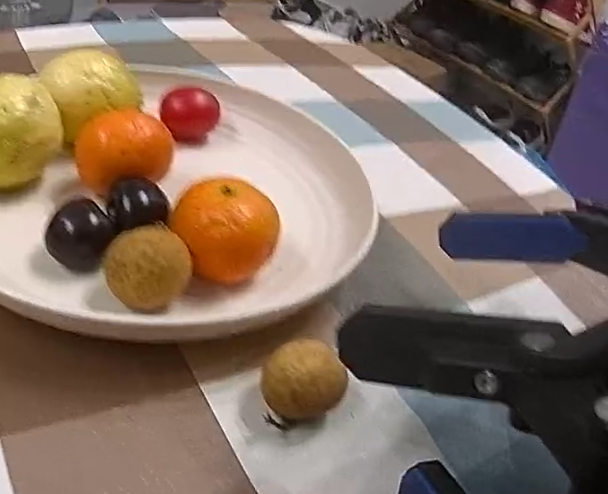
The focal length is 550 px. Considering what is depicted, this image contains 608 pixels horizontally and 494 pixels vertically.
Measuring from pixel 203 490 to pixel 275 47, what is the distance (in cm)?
40.3

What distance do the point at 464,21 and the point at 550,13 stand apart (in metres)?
0.387

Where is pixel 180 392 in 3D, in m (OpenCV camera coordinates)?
(-0.038, 0.046, 0.167)

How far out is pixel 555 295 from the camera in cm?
27.2

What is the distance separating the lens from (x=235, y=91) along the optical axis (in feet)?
0.977

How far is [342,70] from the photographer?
1.486 feet

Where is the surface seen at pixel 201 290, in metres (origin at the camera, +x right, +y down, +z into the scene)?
(-0.037, 0.016, 0.199)

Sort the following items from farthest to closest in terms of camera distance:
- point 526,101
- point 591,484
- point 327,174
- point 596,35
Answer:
point 526,101 > point 596,35 > point 327,174 > point 591,484

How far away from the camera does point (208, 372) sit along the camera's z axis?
176mm

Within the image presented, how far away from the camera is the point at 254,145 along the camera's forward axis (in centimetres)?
29.4

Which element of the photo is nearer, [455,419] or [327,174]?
[455,419]

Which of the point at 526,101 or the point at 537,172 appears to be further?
the point at 526,101

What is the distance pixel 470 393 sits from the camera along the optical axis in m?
0.110

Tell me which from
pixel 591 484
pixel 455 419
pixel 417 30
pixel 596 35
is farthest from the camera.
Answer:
pixel 417 30

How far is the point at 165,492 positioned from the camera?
0.138 m

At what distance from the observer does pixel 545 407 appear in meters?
0.093

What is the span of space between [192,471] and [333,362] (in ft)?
0.172

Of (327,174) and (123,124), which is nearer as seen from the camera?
(123,124)

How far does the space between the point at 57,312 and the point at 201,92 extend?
16.5 centimetres

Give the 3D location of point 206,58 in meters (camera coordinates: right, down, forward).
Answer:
(-0.069, -0.145, 0.404)

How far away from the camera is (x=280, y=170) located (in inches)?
11.03

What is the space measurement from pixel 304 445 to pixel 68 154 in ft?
0.581

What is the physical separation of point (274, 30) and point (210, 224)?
380mm
